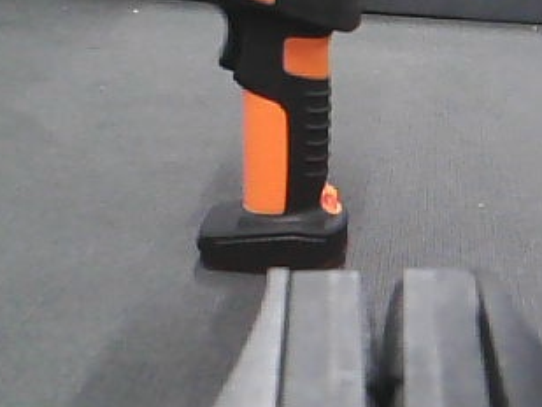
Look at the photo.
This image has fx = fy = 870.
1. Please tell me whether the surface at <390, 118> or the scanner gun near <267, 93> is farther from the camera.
The surface at <390, 118>
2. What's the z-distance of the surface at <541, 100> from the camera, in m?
0.699 metres
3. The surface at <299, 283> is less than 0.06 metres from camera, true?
Nope
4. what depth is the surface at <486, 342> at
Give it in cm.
10.2 centimetres
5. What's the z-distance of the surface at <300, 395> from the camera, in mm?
95 millimetres
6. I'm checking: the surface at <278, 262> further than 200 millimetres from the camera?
Yep
